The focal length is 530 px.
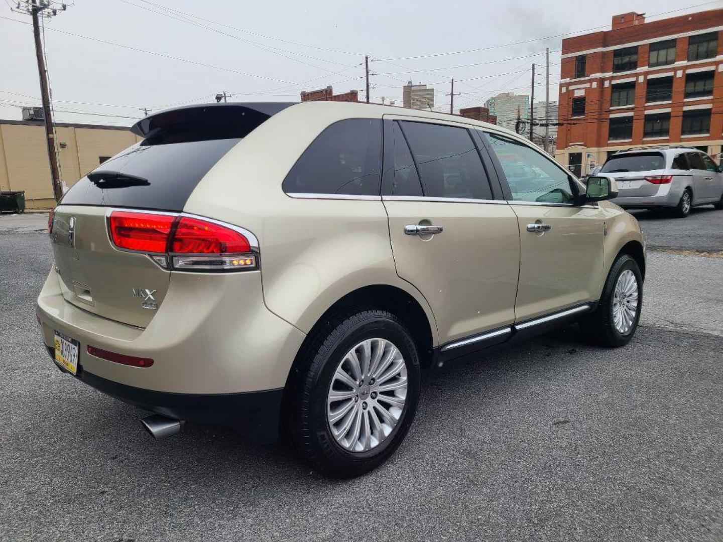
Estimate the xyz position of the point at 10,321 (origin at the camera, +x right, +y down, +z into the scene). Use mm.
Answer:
(-3490, 507, 5227)

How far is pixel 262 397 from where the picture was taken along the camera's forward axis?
6.95 ft

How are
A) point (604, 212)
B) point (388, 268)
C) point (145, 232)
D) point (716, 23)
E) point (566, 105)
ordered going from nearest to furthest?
point (145, 232), point (388, 268), point (604, 212), point (716, 23), point (566, 105)

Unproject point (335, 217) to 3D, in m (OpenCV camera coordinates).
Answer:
(-0.12, -0.24, 2.37)

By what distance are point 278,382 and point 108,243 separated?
944 millimetres

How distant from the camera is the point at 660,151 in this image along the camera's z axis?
12336 mm

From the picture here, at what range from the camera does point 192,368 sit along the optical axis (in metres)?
2.03

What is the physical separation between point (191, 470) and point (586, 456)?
197 centimetres

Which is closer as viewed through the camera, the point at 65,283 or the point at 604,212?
the point at 65,283

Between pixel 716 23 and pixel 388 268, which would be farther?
pixel 716 23

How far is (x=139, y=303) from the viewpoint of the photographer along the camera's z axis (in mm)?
2172

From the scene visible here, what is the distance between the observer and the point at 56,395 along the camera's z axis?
11.4 ft

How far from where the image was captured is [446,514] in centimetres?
221

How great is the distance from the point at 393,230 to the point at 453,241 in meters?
0.44

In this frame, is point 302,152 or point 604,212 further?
point 604,212

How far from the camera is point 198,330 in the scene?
2.01 meters

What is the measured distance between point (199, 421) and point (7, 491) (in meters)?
1.07

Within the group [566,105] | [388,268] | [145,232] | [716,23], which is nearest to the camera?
[145,232]

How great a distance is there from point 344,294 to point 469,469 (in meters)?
1.07

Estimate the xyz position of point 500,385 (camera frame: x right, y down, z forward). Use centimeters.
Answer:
(95, 79, 361)

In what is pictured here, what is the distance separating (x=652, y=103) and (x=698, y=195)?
4054 cm

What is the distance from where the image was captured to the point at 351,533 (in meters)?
2.10

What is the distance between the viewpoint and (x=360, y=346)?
2422 millimetres
